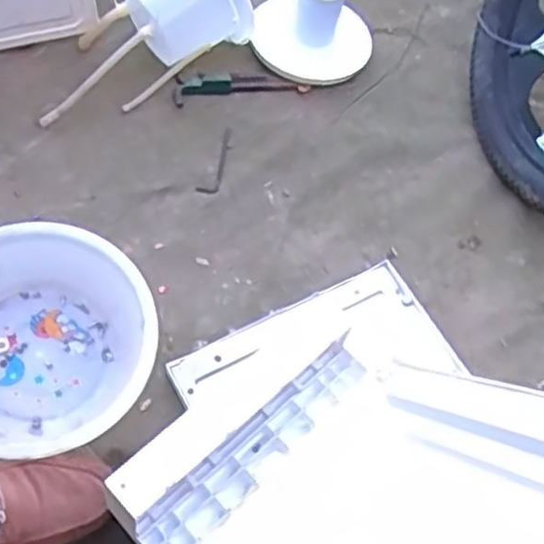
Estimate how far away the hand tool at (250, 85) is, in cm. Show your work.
Edge pixels: (173, 100), (309, 86)
True span across the line of sight ≈ 19.6 cm
Apparent span = √((309 − 173)² + (100 − 86)²) = 137 px
Focal length ≈ 710 px
Depth = focal length × true span ÷ apparent span = 710 × 19.6 ÷ 137 = 101.6 cm
